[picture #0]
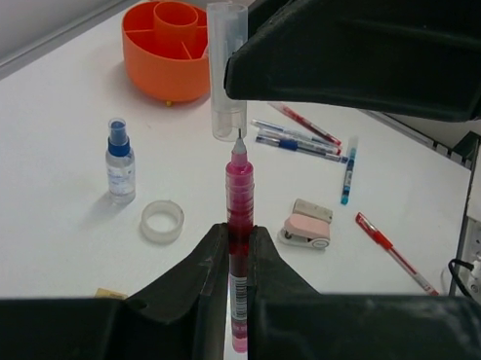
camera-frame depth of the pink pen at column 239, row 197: 5.2in
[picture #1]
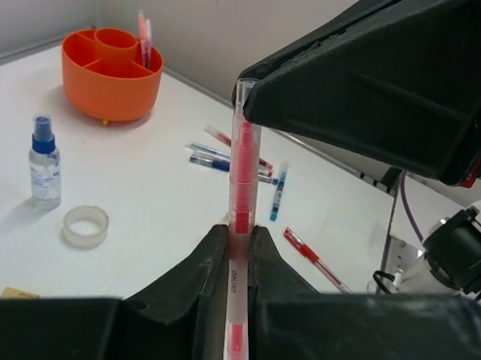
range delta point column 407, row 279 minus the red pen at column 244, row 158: 15.2in
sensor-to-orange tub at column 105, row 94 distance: 22.3in
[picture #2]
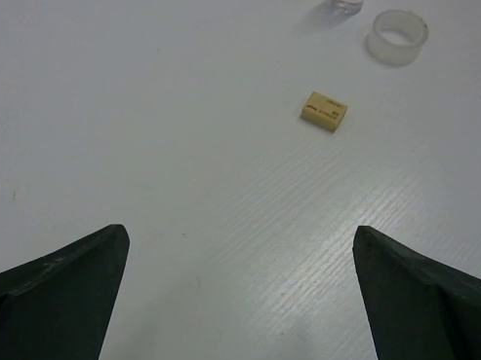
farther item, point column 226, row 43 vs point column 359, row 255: Point column 226, row 43
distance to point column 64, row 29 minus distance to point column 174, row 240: 3.9in
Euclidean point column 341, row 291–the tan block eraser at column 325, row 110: 5.7in
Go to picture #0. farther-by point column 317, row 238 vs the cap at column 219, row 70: 14.4in
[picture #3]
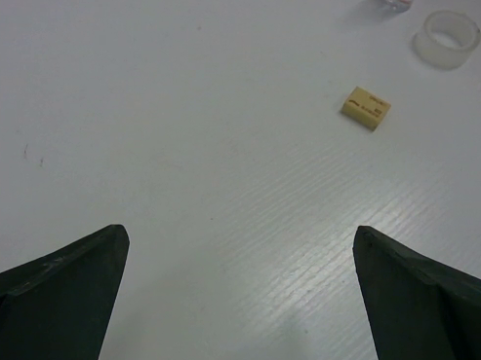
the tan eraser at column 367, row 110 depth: 11.7in
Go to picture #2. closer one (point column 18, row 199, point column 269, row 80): Point column 18, row 199
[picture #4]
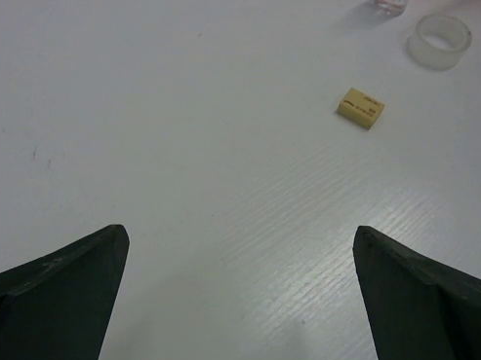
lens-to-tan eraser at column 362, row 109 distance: 12.1in
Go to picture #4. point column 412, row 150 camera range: 11.9in
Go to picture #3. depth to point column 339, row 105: 12.3in
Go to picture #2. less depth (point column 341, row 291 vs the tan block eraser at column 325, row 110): Point column 341, row 291
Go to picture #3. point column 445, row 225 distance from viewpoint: 10.5in
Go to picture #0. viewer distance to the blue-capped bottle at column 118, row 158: 16.3in
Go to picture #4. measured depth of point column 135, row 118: 12.5in
